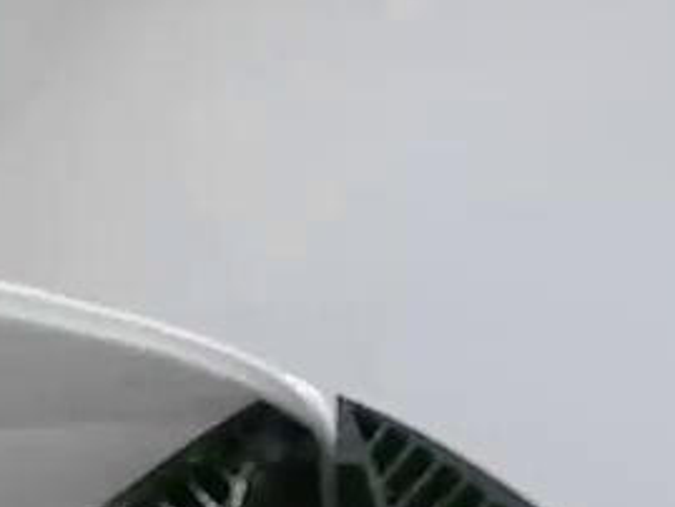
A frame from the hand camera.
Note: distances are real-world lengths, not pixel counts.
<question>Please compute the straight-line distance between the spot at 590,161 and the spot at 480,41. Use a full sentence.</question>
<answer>In the real scene, the spot at 590,161 and the spot at 480,41 are separated by 9.0 centimeters, point to point.</answer>
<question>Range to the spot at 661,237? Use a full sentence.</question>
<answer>Looking through the camera, the spot at 661,237 is about 44.0 centimeters away.</answer>
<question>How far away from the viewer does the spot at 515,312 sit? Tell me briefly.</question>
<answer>The depth of the spot at 515,312 is 45.6 centimeters.</answer>
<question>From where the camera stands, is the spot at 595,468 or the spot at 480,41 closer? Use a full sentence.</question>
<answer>In this photo, of the spot at 595,468 and the spot at 480,41, the one closer to the camera is the spot at 595,468.</answer>
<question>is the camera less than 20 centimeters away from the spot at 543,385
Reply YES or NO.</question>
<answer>NO</answer>
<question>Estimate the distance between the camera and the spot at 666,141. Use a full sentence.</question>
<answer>From the lens, the spot at 666,141 is about 45.6 centimeters away.</answer>
